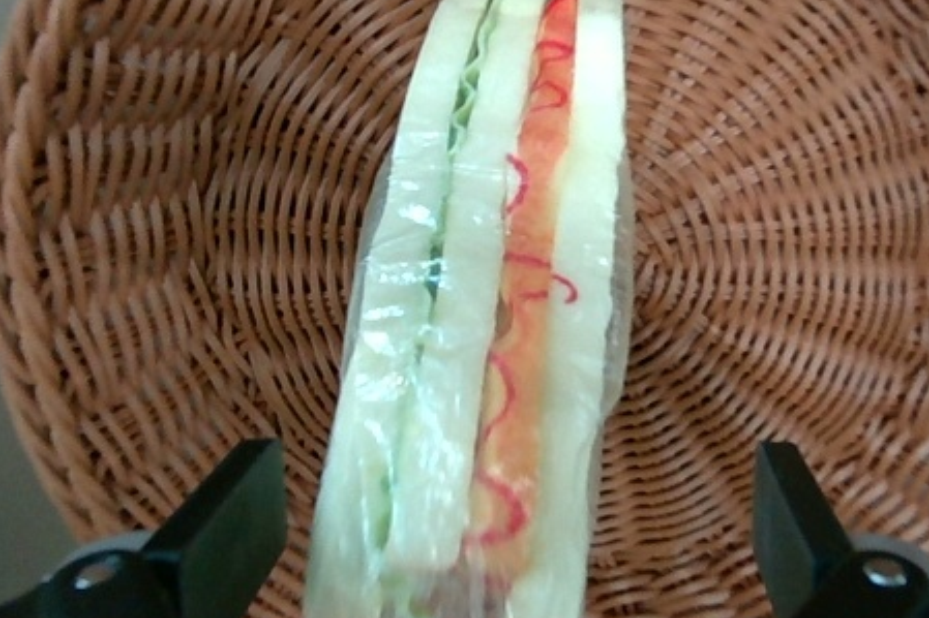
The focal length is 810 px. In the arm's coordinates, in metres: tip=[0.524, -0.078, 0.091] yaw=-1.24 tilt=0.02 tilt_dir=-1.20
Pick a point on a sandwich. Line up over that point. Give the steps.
Sandwich: pixel (485, 352)
Going straight down, the gripper lands at: (525, 453)
Error right in the picture ≈ -0.006 m
Error up in the picture ≈ 0.025 m
Picture right, in the arm's axes = (cos(yaw), sin(yaw)) = (cos(-1.24), sin(-1.24)) = (0.325, -0.946)
Picture up, in the arm's axes = (-sin(yaw), cos(yaw)) = (0.946, 0.325)
Move = error right * picture right + error up * picture up = -0.006 * (0.325, -0.946) + 0.025 * (0.946, 0.325) = (0.022, 0.014) m
Target = tip + move = (0.524, -0.078) + (0.022, 0.014) = (0.546, -0.064) m
Distance to move = sqrt(0.022^2 + 0.014^2) = 0.026 m
Lined up before moving (within 0.02 m)? 0.026 >= 0.02, so no
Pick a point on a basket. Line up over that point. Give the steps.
Basket: pixel (892, 104)
Going straight down, the gripper lands at: (525, 453)
Error right in the picture ≈ 0.105 m
Error up in the picture ≈ 0.066 m
Picture right, in the arm's axes = (cos(yaw), sin(yaw)) = (cos(-1.24), sin(-1.24)) = (0.325, -0.946)
Picture up, in the arm's axes = (-sin(yaw), cos(yaw)) = (0.946, 0.325)
Move = error right * picture right + error up * picture up = 0.105 * (0.325, -0.946) + 0.066 * (0.946, 0.325) = (0.097, -0.078) m
Target = tip + move = (0.524, -0.078) + (0.097, -0.078) = (0.621, -0.156) m
Distance to move = sqrt(0.097^2 + (-0.078)^2) = 0.124 m
Lined up before moving (within 0.02 m)? 0.124 >= 0.02, so no
